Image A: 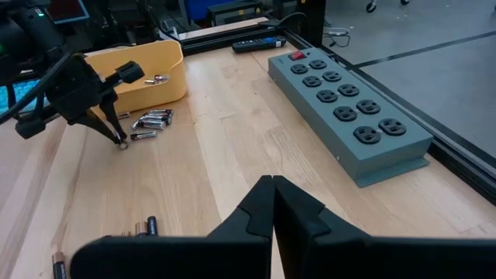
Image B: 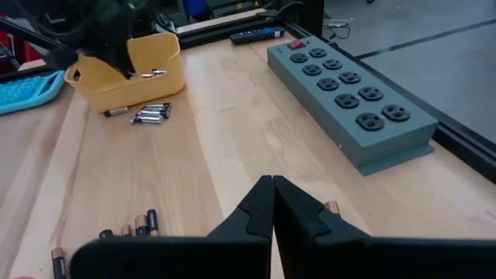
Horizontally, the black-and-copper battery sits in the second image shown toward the left.
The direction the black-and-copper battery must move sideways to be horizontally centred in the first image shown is right.
